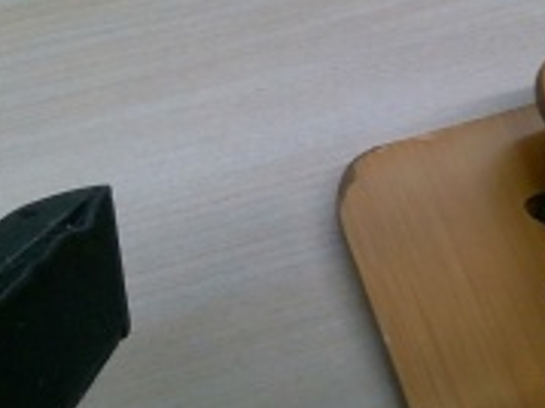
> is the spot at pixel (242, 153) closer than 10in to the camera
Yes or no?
yes
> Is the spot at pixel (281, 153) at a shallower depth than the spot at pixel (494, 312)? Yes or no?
no
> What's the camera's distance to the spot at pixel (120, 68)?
Somewhere near 6.5in.
